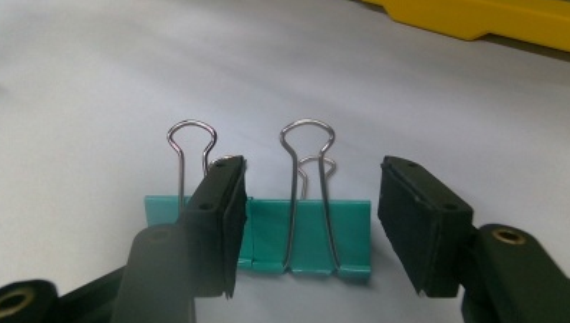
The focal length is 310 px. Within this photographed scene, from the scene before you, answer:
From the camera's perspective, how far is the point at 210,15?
24.0 cm

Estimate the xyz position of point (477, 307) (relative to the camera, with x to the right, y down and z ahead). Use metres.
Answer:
(0.039, 0.030, 0.063)

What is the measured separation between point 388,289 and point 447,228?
0.163 ft

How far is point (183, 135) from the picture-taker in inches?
6.46

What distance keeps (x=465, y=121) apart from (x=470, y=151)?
0.018 m

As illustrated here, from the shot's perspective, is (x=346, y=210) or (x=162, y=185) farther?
(x=162, y=185)

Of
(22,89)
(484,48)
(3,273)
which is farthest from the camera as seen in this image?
(22,89)

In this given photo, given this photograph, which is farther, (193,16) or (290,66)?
(193,16)

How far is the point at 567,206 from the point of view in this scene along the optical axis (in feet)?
0.381

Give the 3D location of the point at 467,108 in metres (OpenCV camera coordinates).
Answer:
(0.089, -0.026, 0.151)

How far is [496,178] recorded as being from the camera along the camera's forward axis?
12.7 centimetres

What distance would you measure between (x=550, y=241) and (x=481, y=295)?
2.84 inches

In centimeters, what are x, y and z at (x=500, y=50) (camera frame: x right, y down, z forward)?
(12.1, -6.2, 17.4)

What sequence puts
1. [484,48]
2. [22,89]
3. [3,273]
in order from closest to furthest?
[3,273] → [484,48] → [22,89]

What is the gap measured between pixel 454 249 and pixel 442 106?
105 millimetres

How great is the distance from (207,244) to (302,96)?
118 millimetres

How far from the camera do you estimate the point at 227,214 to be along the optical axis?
7.3cm

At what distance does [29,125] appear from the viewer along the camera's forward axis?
186 mm

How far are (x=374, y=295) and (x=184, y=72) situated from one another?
0.167 metres

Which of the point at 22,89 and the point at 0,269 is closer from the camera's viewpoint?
the point at 0,269

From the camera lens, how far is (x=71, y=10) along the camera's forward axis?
0.277 m

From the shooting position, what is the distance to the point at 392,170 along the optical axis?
0.293ft

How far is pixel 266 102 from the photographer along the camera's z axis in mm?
171
